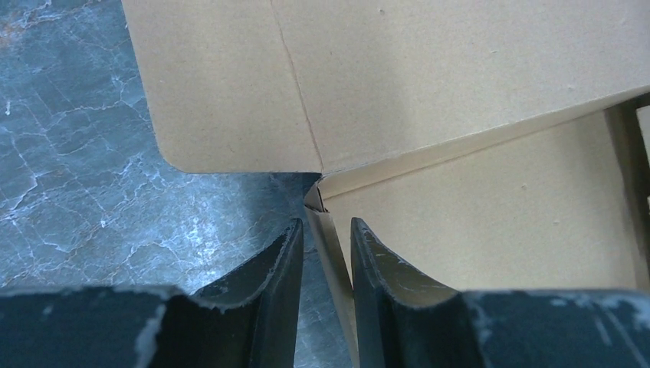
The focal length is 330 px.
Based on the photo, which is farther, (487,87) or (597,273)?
(597,273)

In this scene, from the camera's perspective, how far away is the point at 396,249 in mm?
198

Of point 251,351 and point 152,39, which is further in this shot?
point 152,39

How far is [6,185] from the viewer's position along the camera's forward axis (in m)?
0.164

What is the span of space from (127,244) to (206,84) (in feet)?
0.351

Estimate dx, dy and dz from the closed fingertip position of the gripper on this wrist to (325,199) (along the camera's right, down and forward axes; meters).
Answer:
(-0.001, -0.010, 0.040)

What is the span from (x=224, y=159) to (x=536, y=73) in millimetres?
140

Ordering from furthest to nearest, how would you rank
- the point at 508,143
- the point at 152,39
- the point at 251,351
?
the point at 508,143 > the point at 152,39 > the point at 251,351

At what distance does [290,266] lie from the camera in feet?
0.317

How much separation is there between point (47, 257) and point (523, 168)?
28.0 cm

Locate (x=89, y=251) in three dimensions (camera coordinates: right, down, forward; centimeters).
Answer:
(-12.6, 3.5, 17.2)

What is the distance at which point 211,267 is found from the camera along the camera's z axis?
18.4 cm

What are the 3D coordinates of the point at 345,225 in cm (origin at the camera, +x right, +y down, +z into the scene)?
(0.9, 2.3, 19.2)

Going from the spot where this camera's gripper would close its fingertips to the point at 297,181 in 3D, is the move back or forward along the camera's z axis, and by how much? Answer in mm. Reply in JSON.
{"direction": "forward", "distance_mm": 44}

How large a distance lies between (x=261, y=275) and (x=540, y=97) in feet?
0.468

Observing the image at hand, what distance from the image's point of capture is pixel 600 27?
0.517 feet

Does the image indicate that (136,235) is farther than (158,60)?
Yes

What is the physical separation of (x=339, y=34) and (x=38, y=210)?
0.172 m

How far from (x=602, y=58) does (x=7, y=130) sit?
0.959 ft

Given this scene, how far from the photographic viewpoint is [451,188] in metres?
0.204

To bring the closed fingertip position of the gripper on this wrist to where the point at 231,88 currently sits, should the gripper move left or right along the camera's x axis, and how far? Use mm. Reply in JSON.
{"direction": "left", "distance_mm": 35}

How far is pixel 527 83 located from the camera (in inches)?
5.79

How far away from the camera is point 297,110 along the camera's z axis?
129 millimetres

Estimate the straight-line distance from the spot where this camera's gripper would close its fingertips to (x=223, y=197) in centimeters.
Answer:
6.9

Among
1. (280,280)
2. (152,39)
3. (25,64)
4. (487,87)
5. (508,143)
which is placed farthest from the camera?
(508,143)

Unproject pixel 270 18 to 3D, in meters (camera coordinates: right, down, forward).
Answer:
(-0.023, -0.065, 0.129)

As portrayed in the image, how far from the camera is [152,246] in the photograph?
0.178 m
